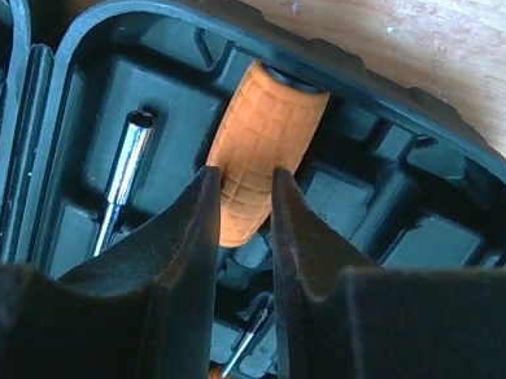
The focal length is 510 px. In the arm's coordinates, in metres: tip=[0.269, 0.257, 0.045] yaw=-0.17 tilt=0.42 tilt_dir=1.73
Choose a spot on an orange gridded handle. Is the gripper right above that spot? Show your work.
Orange gridded handle: at (267, 126)
Where the gripper would land: (247, 182)
Gap right in the image ≈ 0.006 m
Gap up in the image ≈ 0.018 m
Image right, in the arm's axes = (cos(yaw), sin(yaw)) = (cos(-0.17), sin(-0.17)) = (0.986, -0.169)
Image up, in the arm's axes = (-sin(yaw), cos(yaw)) = (0.169, 0.986)
Move = gap right × image right + gap up × image up = 0.006 × (0.986, -0.169) + 0.018 × (0.169, 0.986) = (0.009, 0.017) m
New position = tip + move = (0.269, 0.257) + (0.009, 0.017) = (0.278, 0.274) m
Length of the move = √(0.009² + 0.017²) = 0.019 m
Lined up (within 0.02 m)? 0.019 < 0.02, so yes
